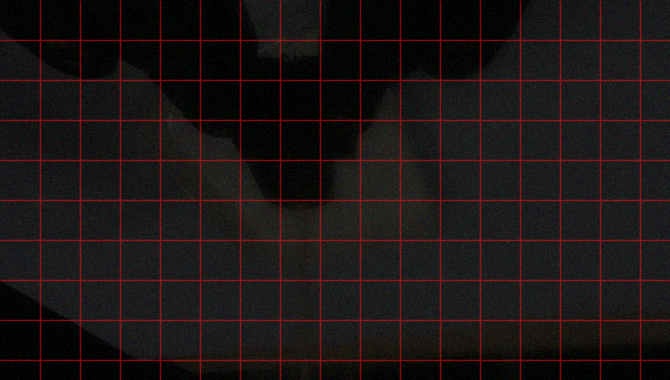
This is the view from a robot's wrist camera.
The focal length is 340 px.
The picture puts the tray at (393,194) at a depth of 8.9 inches.
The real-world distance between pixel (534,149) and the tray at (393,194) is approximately 3.4 inches.
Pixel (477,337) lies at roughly 14.5 inches from the camera.
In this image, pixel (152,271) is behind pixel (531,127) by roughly 6.1 inches.
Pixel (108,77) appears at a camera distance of 8.0 inches.
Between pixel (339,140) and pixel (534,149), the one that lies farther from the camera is pixel (534,149).
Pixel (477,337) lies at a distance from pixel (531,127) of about 10.6 inches.
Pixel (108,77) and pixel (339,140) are 7.3 inches apart.
